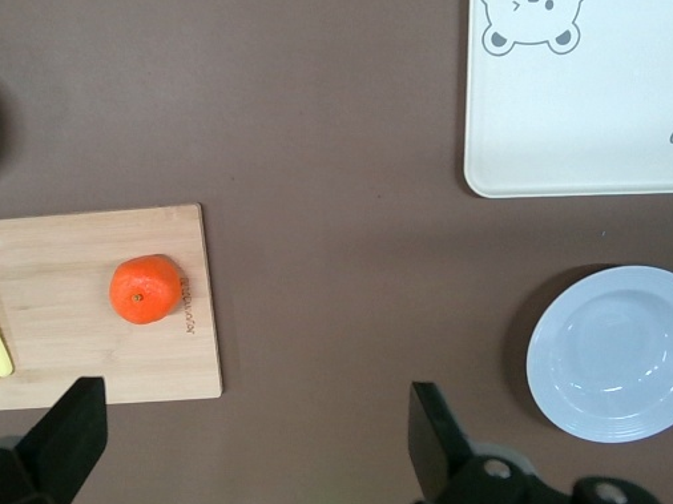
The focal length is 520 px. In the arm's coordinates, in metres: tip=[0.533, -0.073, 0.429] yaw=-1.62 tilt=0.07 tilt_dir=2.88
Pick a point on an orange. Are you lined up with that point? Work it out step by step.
Orange: pixel (146, 282)
Spot straight below the gripper: (288, 209)
Offset right in the picture: about -0.149 m
Offset up in the picture: about -0.064 m
Picture right, in the arm's axes = (cos(yaw), sin(yaw)) = (cos(-1.62), sin(-1.62)) = (-0.049, -0.999)
Picture up, in the arm's axes = (-sin(yaw), cos(yaw)) = (0.999, -0.049)
Move = offset right * picture right + offset up * picture up = -0.149 * (-0.049, -0.999) + (-0.064) * (0.999, -0.049) = (-0.057, 0.152) m
Target = tip + move = (0.533, -0.073) + (-0.057, 0.152) = (0.476, 0.079) m
Distance to move = sqrt((-0.057)^2 + 0.152^2) = 0.162 m
Lined up (within 0.02 m)? 0.162 >= 0.02, so no
